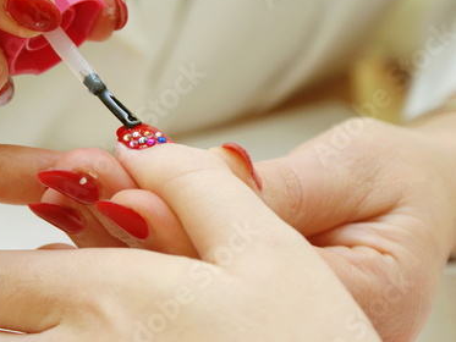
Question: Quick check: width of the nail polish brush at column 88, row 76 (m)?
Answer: 0.004m

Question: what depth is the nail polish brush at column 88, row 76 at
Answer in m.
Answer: 0.246m

